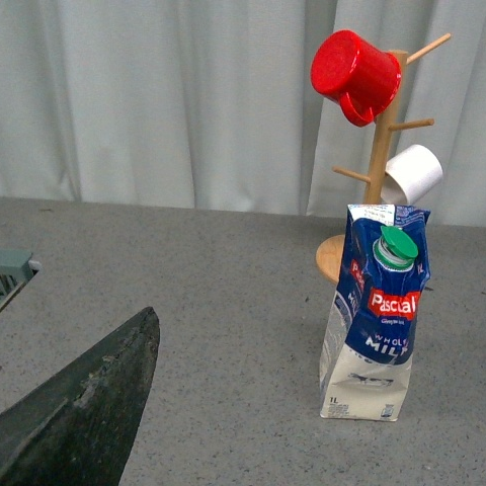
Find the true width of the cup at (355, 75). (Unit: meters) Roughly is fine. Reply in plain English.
The cup at (355, 75) is approximately 0.07 m in width.
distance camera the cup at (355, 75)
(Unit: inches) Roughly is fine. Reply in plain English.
The cup at (355, 75) lies at roughly 15 in from the camera.
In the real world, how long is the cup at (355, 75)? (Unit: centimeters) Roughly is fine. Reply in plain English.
The real-world length of the cup at (355, 75) comes to approximately 9 cm.
